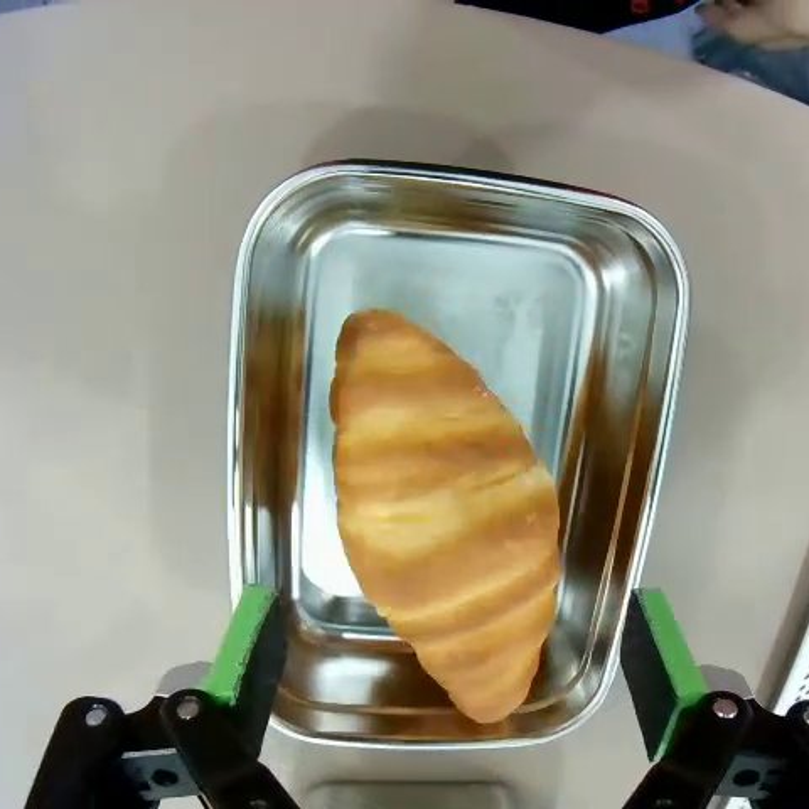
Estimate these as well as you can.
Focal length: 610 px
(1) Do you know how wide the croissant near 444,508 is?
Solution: 6.8 cm
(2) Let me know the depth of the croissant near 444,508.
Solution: 17.5 cm
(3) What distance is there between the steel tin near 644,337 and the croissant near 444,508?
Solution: 8.0 cm
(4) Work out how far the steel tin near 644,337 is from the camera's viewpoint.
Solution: 18.2 cm
